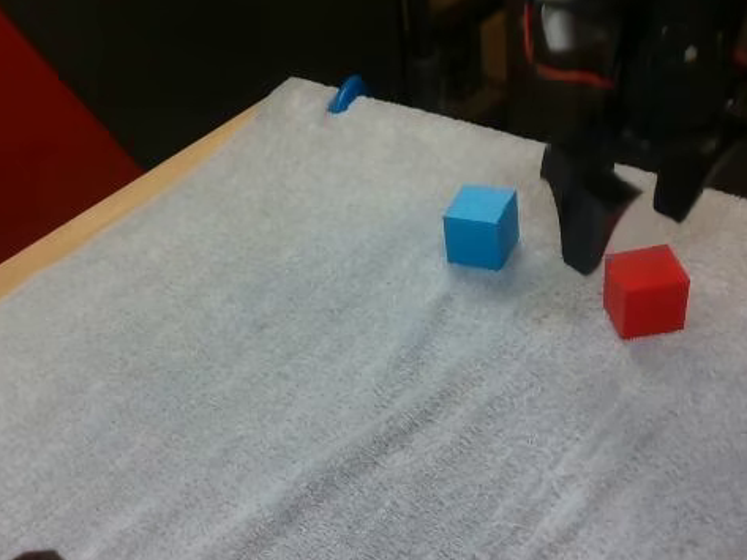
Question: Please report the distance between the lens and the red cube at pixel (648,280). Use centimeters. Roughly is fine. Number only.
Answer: 55

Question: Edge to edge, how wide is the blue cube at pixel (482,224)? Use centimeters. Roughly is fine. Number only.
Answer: 5

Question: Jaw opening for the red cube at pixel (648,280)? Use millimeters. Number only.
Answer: 50

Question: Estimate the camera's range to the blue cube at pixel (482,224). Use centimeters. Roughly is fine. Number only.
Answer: 61

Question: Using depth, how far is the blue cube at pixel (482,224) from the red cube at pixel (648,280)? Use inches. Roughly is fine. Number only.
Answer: 4

